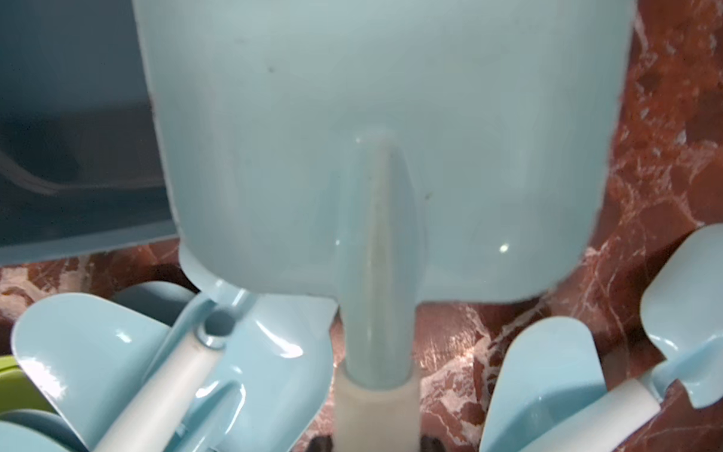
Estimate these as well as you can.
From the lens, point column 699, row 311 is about 8in away.
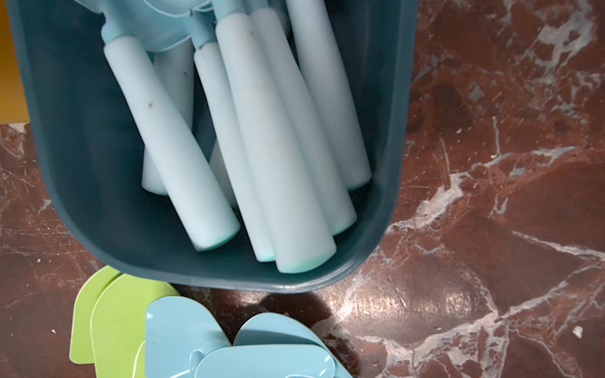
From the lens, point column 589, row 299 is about 7in away.
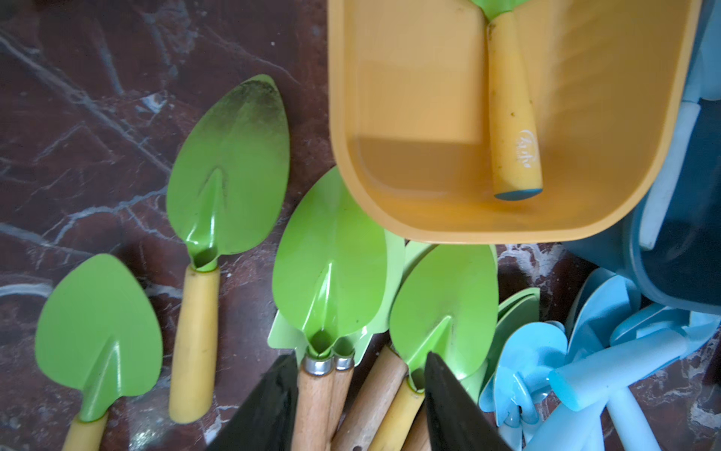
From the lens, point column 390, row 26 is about 6in away.
